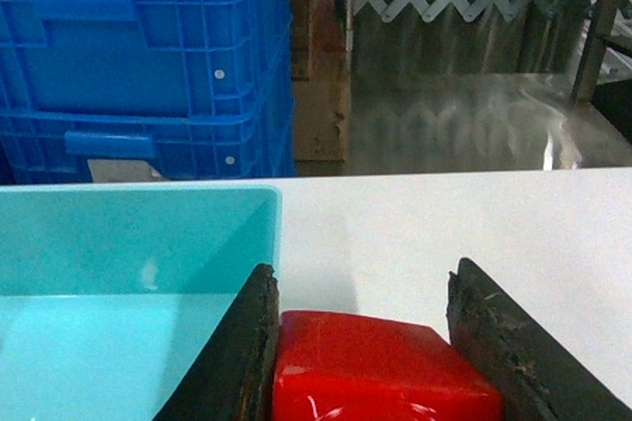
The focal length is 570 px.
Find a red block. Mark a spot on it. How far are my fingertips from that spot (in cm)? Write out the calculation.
Where the fingertips would meet: pixel (358, 296), depth ≈ 10.1 cm
Red block: pixel (379, 409), depth ≈ 7.6 cm
Forward = object depth − fingertip depth = 7.6 − 10.1 = -2.5 cm
Right of the fingertips ≈ 0.1 cm
Down from the fingertips ≈ 0.9 cm
Distance = √(forward² + right² + down²) = √((-2.5)² + 0.1² + 0.9²) = 2.7 cm
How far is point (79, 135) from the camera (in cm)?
64.2
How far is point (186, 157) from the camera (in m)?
0.66
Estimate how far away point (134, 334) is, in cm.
42.2
